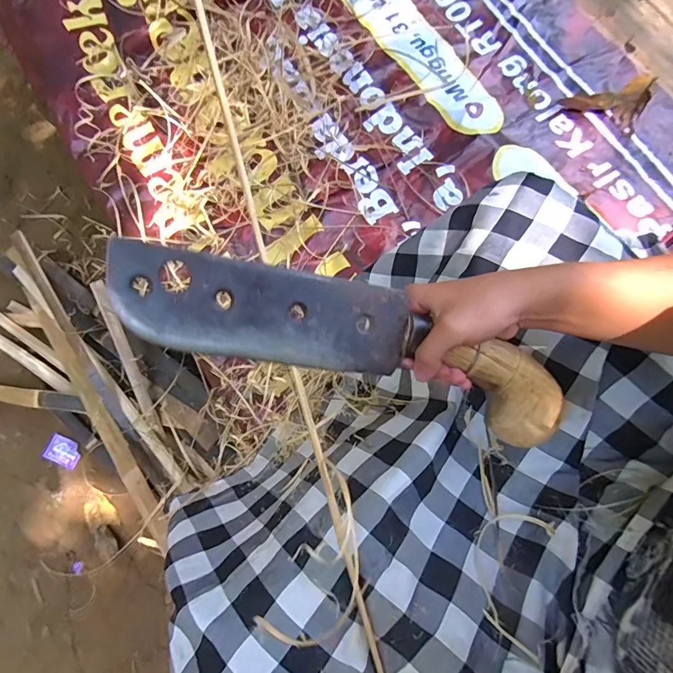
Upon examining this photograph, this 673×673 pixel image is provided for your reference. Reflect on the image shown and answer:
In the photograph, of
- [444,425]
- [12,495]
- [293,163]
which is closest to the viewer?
[444,425]

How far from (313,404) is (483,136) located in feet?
1.629

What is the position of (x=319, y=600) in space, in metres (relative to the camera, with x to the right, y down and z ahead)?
(-0.014, 0.209, 0.337)

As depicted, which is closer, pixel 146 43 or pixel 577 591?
pixel 577 591

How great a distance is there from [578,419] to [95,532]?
1.012 metres

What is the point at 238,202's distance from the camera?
64.9 cm

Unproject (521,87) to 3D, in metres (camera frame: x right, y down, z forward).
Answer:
(0.310, -0.416, 0.712)

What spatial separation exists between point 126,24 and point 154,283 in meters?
0.711

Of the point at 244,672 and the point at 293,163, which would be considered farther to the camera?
the point at 293,163

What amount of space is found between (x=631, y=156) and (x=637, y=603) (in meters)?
0.659

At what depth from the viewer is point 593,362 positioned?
0.399 metres

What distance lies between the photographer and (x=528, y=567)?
371 millimetres

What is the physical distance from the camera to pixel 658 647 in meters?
0.286

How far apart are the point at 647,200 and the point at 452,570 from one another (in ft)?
2.052

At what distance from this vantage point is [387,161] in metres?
0.675

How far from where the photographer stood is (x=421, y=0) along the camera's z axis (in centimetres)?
75.4

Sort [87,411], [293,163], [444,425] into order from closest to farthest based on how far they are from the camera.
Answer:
[444,425] → [293,163] → [87,411]

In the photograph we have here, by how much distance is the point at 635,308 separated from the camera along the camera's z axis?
1.062 feet

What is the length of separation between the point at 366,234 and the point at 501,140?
269mm

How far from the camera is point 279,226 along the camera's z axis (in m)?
0.644

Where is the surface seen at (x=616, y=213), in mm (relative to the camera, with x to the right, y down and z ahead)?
(423, -185, 641)

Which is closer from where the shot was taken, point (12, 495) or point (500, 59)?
point (500, 59)

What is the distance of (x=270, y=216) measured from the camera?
2.112 feet
